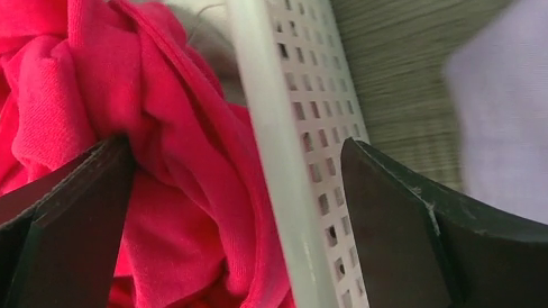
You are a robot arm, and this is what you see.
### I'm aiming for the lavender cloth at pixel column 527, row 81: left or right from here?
That's right.

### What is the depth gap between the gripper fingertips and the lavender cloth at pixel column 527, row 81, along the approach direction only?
The lavender cloth at pixel column 527, row 81: 2.8cm.

